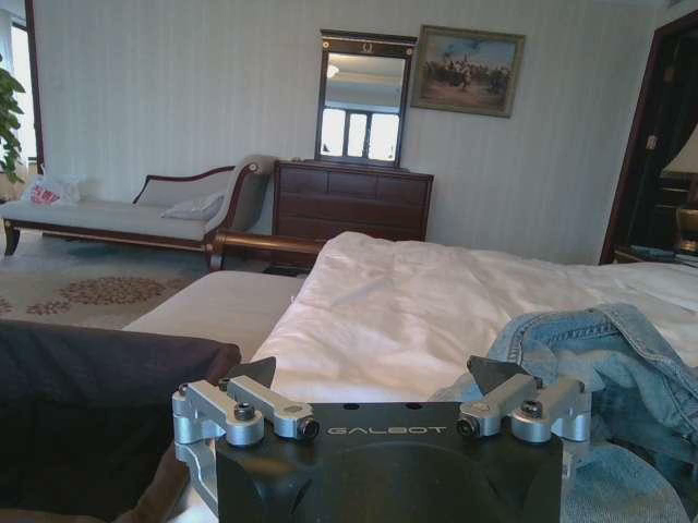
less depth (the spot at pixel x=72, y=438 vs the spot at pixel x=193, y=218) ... the spot at pixel x=72, y=438
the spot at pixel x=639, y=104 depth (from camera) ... 3.4 m
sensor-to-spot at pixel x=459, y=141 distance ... 3.6 m
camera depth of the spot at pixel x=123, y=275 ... 3.0 m
